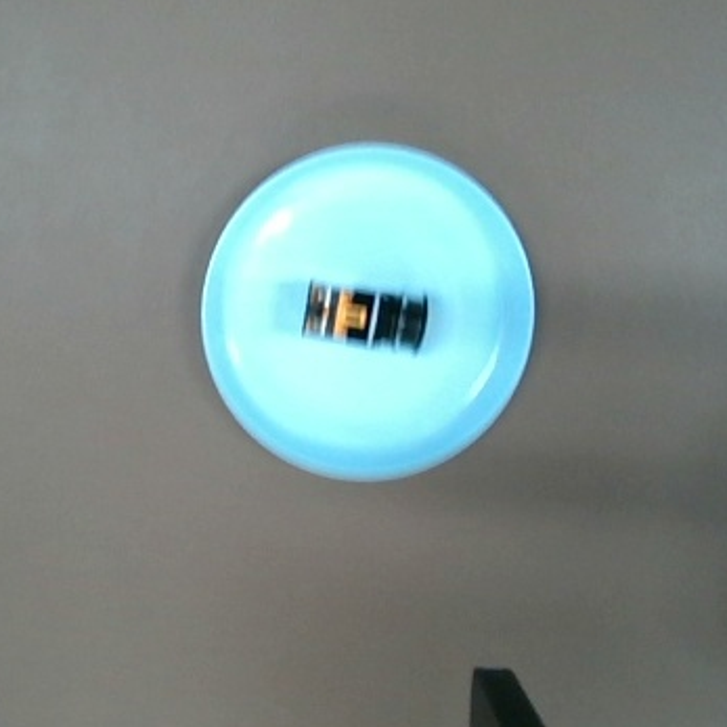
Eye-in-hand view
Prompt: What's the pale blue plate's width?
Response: Roughly 186 millimeters.

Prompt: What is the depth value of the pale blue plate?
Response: Roughly 454 millimeters.

